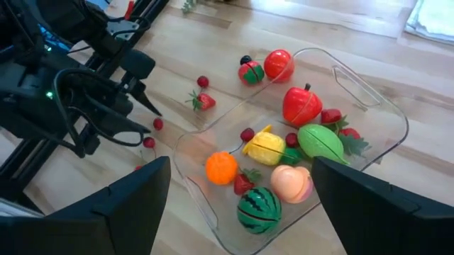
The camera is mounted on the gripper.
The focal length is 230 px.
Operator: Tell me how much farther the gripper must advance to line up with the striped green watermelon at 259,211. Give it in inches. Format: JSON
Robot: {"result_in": 5.7}
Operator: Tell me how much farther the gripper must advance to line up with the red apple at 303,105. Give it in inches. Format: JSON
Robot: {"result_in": 9.5}
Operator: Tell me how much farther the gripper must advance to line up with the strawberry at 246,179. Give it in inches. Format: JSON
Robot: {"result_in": 8.1}
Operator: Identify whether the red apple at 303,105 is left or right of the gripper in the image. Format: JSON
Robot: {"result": "right"}
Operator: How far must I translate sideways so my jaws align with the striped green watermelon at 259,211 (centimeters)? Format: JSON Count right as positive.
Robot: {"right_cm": 3.2}
